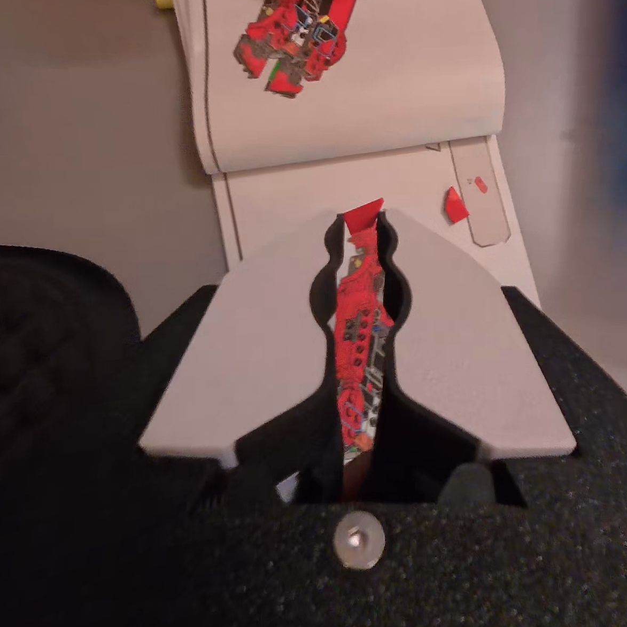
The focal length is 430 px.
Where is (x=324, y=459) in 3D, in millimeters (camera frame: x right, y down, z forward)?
(6, 55, 183)

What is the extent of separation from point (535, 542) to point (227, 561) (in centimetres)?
3.5

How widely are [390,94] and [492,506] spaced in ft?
0.507

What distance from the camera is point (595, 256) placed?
0.559 feet

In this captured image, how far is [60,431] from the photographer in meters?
0.180

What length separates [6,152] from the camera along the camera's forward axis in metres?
0.200

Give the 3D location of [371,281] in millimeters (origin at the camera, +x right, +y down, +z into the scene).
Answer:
(26, -15, 181)

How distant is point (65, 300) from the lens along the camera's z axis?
18.1 cm

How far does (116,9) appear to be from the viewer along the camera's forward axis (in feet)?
0.632

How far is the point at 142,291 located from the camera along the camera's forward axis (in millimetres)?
194

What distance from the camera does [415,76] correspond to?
160 millimetres

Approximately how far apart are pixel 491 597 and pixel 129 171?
199 mm

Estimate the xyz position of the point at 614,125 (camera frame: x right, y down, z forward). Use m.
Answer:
(0.136, -0.085, 0.167)

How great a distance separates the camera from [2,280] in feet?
0.600

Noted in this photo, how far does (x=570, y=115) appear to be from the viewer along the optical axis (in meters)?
0.169
